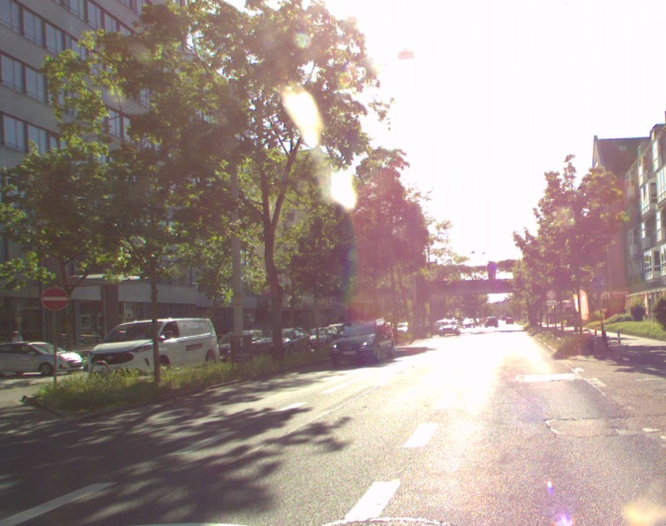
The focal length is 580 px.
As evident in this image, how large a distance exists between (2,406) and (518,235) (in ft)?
70.2

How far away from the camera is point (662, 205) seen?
39.5 meters

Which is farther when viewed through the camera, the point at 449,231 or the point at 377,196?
the point at 449,231

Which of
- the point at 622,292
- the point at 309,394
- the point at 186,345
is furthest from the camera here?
the point at 622,292

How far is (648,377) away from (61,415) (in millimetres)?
11721

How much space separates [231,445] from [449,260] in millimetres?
59724

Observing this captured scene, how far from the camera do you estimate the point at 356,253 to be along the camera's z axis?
39846 mm

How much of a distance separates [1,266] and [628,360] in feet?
102

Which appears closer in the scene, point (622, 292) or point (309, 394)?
point (309, 394)

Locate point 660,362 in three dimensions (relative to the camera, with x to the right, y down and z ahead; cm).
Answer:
(964, 286, 1516)

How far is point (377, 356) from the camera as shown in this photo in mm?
23181

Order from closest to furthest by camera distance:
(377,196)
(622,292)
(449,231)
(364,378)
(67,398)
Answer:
(67,398) → (364,378) → (377,196) → (622,292) → (449,231)

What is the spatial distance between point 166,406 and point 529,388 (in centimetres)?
759

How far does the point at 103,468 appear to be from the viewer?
7.21 m

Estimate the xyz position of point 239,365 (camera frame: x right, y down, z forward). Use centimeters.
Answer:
(-274, 334, 2038)

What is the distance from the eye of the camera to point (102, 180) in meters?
16.5

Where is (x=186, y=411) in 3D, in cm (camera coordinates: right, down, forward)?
(-260, 283, 1216)

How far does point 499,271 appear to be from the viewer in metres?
73.8

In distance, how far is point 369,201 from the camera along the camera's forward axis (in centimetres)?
3614

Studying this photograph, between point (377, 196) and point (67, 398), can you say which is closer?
point (67, 398)

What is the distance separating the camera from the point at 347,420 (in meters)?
8.87

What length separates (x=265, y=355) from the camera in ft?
77.9

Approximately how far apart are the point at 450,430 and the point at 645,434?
2518 mm
